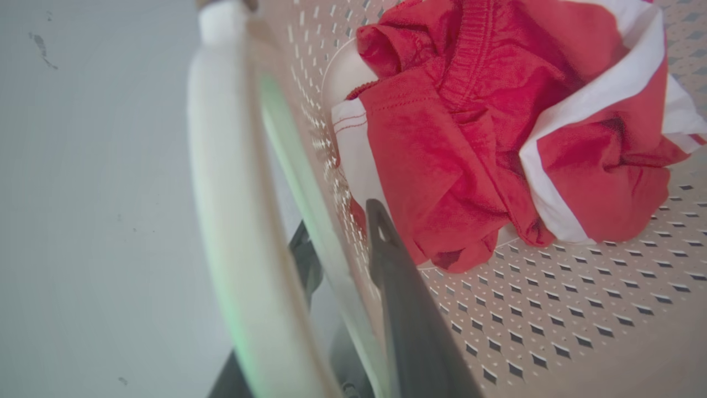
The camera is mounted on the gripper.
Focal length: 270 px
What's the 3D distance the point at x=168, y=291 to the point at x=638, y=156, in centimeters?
47.7 cm
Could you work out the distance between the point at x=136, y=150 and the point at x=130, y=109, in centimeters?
4.3 cm
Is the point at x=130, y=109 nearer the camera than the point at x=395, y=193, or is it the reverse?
the point at x=395, y=193
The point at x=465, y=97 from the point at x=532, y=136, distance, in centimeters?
5.4 cm
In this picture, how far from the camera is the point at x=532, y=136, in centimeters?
18.8 cm
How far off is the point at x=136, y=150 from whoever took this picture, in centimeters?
29.0 cm
